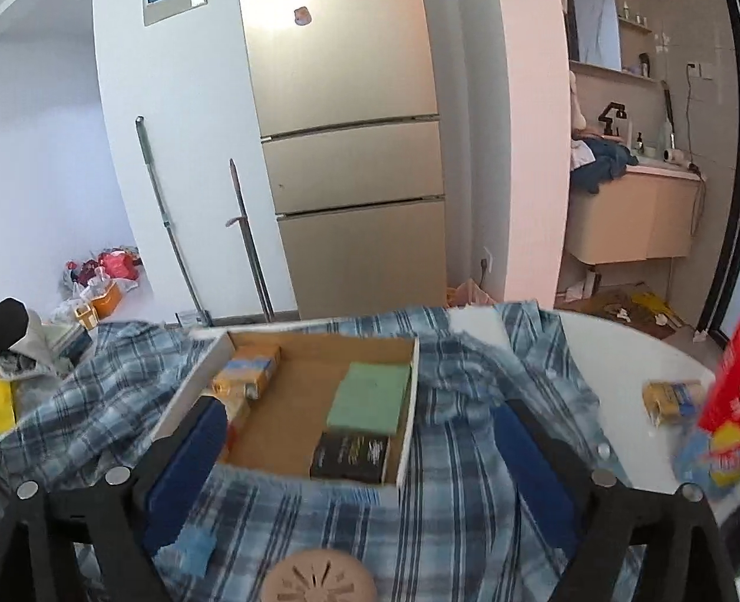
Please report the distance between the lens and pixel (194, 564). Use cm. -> Roughly 20 cm from the viewpoint.
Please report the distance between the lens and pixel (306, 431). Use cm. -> Roughly 34 cm from the viewpoint.
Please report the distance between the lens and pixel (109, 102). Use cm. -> Roughly 123 cm from the viewpoint.
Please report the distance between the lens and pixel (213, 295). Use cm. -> Roughly 181 cm from the viewpoint.
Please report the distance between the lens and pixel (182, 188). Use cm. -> Roughly 150 cm from the viewpoint.
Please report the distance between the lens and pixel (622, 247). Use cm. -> Roughly 124 cm from the viewpoint.
